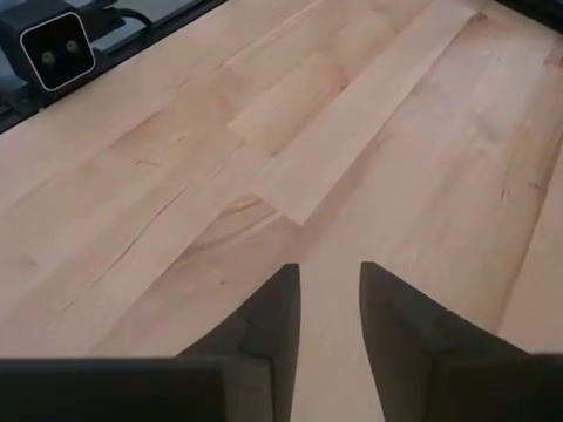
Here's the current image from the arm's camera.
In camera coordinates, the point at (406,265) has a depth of 24.1 cm.
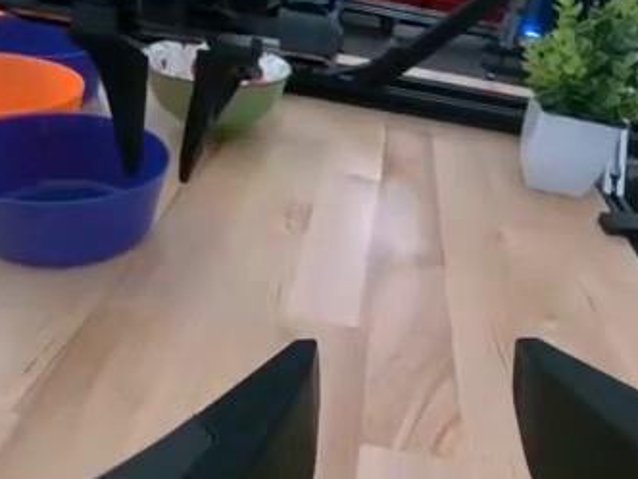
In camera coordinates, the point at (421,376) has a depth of 31.3 cm.
